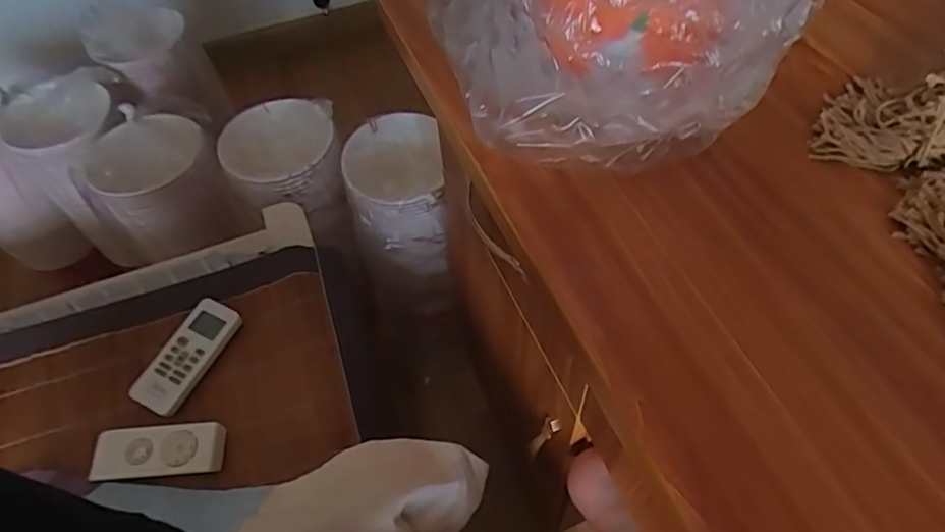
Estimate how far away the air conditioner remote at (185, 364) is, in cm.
64.9
